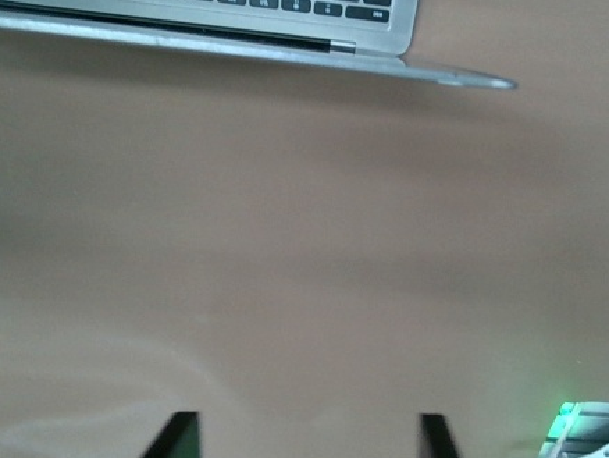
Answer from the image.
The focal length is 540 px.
depth diff the spot at pixel (442, 357) - the spot at pixel (180, 164) (millimeters): 78
Distance (the spot at pixel (131, 272), the spot at pixel (180, 164)) (millimeters): 101
depth at the spot at pixel (120, 430) (millimeters): 511
more distant of the spot at pixel (131, 272) / the spot at pixel (556, 415): spot at pixel (556, 415)
